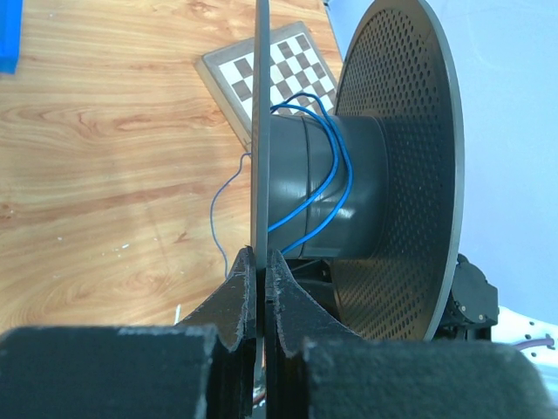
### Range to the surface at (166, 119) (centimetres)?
51.1 cm.

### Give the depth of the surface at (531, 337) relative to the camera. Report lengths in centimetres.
Roughly 41.4 cm.

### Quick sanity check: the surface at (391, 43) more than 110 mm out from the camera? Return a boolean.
true

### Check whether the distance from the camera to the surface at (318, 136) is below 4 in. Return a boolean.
false

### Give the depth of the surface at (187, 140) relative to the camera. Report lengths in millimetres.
The surface at (187, 140) sits about 525 mm away.

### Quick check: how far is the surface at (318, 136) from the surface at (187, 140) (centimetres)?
Estimated: 38.3 cm.

